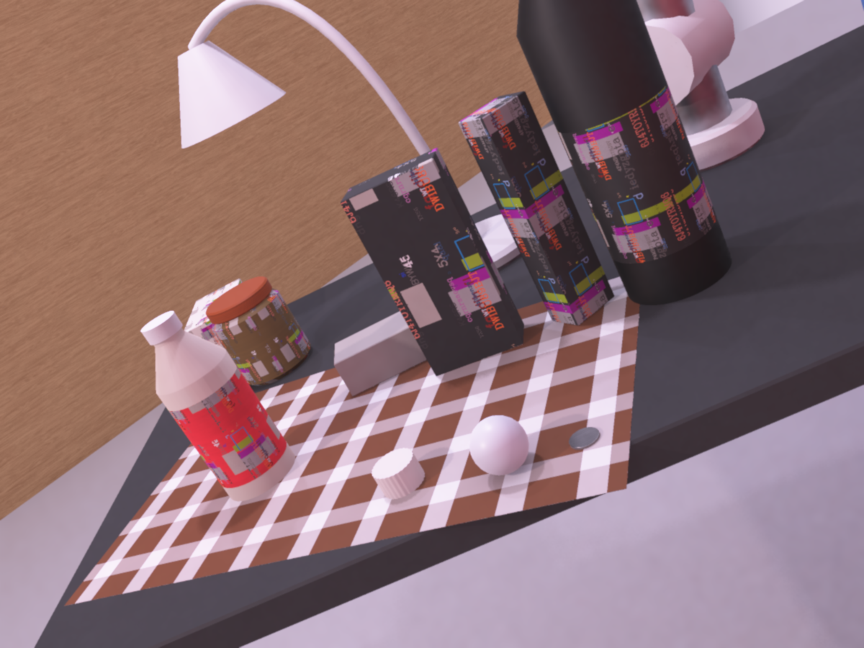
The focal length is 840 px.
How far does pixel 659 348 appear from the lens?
0.613 metres

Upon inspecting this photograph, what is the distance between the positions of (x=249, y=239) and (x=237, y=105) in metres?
3.309

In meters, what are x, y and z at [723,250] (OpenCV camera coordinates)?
(0.230, -0.058, 0.662)

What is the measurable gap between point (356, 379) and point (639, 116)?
1.149 ft

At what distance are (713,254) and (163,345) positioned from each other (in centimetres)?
44.1

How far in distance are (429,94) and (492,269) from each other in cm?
418.7

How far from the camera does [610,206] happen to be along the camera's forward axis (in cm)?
64.1

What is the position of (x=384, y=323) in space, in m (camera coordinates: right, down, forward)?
(-0.046, 0.000, 0.809)

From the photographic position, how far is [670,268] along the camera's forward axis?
0.649m

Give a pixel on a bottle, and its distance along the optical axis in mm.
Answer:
(217, 410), 678 mm

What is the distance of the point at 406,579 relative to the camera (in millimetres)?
1967

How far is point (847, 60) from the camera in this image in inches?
37.90

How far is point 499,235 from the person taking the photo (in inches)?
37.13

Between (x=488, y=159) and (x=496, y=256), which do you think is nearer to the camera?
(x=488, y=159)

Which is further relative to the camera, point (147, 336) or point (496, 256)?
point (496, 256)

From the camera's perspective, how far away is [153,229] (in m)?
3.901

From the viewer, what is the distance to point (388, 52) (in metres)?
4.547

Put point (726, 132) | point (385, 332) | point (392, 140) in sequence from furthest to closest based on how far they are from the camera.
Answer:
1. point (392, 140)
2. point (726, 132)
3. point (385, 332)

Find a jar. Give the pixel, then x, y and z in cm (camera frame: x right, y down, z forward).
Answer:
(258, 331), at (-18.6, 0.8, 89.8)
